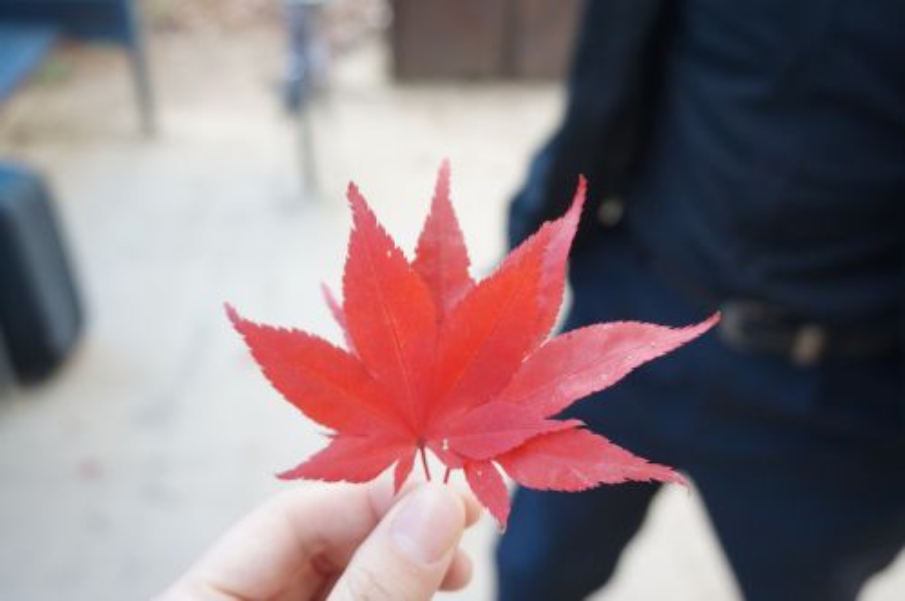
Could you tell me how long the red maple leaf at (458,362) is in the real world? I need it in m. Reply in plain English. close to 0.082 m
